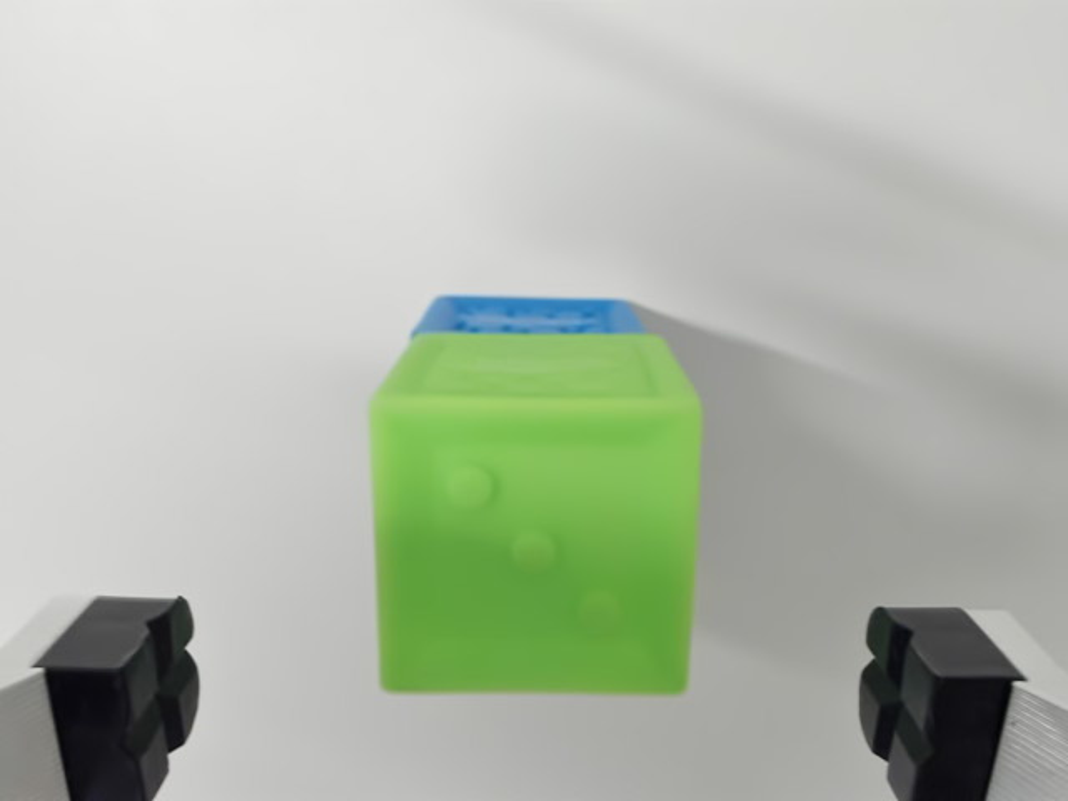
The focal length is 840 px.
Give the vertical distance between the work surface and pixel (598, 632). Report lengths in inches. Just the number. 4.1
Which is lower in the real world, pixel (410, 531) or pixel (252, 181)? pixel (252, 181)
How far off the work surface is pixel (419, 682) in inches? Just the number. 4.1
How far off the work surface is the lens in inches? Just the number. 9.0
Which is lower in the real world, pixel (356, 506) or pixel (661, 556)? pixel (356, 506)
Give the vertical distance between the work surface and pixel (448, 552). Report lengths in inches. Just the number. 4.0
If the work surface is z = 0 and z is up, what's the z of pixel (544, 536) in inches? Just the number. 4.0
